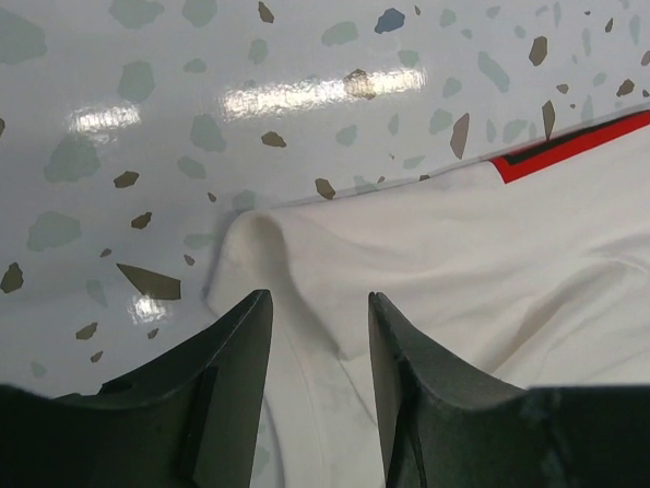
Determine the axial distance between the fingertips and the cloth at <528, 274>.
Roughly 9.8 centimeters ahead of the tips.
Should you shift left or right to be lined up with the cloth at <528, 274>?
Pretty sure it's right.
